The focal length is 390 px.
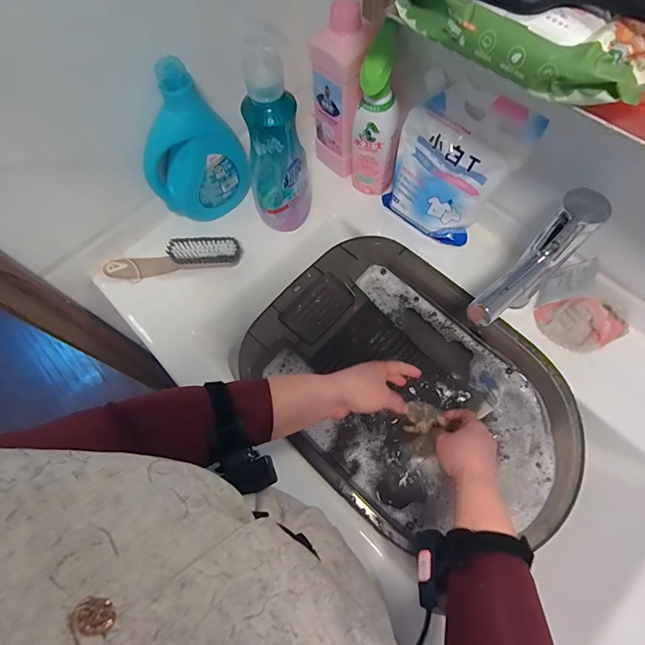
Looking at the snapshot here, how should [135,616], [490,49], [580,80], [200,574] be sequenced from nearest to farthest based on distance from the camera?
[135,616], [200,574], [580,80], [490,49]

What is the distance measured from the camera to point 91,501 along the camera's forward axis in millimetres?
205

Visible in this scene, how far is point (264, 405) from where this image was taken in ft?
1.345

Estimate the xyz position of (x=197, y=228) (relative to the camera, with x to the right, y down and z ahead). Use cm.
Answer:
(-23.2, -17.4, 72.2)

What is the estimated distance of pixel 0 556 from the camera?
0.560 feet

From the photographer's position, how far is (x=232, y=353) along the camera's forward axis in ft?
2.067

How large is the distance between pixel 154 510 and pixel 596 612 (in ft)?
1.721

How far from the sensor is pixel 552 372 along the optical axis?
1.761ft

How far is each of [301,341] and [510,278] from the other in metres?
0.297

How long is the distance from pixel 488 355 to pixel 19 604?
57.3 cm

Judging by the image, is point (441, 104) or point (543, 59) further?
point (441, 104)

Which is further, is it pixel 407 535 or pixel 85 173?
pixel 85 173

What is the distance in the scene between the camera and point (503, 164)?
19.78 inches

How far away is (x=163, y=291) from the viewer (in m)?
0.649

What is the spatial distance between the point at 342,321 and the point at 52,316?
0.464 metres

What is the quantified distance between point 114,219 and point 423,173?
0.479 m

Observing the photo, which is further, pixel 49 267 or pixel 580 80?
pixel 49 267

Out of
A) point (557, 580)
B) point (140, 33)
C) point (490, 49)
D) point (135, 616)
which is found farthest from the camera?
point (140, 33)

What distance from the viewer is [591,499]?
0.510 m

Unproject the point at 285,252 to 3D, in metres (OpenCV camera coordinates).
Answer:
(-0.061, -0.116, 0.643)

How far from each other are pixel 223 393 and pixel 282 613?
234 millimetres

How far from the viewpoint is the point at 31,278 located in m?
0.565

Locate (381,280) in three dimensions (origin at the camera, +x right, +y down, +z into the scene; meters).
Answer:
(0.099, -0.070, 0.651)
